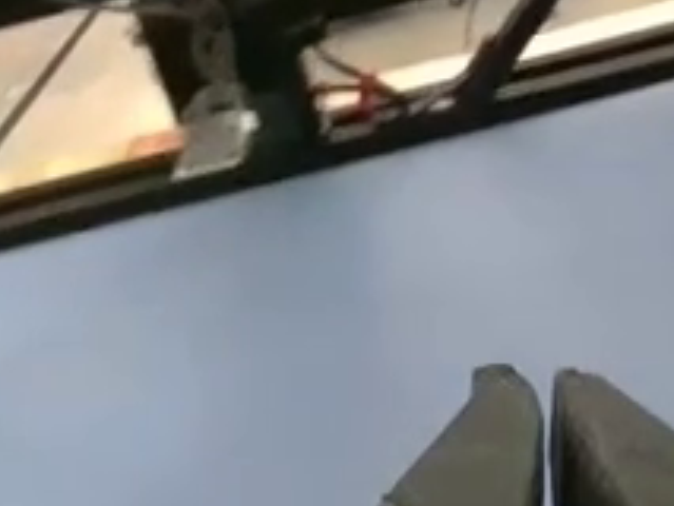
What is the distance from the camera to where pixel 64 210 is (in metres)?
0.771

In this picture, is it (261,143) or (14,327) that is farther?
(261,143)

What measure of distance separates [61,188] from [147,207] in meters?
0.092

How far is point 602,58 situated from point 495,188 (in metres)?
0.196

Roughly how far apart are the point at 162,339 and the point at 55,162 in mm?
339

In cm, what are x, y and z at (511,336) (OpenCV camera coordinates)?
(8.8, 4.2, 50.6)

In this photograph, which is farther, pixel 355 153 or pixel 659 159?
pixel 355 153

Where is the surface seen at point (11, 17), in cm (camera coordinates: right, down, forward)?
(-32.8, -24.1, 108.0)

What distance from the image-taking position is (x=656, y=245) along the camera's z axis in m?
0.542

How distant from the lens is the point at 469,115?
2.426 ft

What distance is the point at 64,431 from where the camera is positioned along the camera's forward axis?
0.543m

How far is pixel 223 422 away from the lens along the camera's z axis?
509 millimetres

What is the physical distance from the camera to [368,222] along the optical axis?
656mm

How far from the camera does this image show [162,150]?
825 millimetres

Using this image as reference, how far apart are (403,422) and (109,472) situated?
14.3 cm

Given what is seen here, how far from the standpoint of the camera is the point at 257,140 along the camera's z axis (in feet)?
2.467

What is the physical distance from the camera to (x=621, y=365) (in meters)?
0.461

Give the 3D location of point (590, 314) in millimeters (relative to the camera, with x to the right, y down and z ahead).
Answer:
(127, 31, 503)

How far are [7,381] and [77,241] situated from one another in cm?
16.5

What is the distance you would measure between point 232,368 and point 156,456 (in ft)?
0.224
